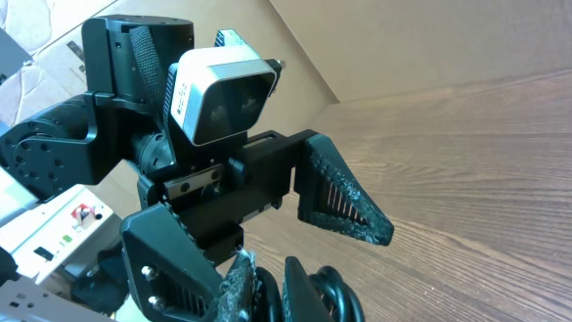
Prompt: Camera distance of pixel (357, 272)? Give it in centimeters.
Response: That's 51.7 centimetres.

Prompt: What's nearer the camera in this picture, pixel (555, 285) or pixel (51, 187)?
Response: Pixel (51, 187) is nearer.

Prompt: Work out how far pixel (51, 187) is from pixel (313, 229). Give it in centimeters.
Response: Roughly 51.5 centimetres.

